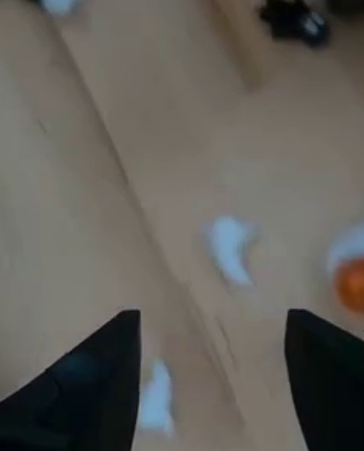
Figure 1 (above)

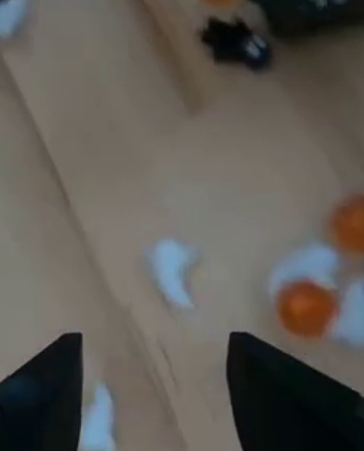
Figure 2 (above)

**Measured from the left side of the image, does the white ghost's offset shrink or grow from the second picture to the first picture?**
Grow

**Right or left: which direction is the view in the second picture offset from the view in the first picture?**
Right

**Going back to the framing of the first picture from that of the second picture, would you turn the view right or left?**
Left

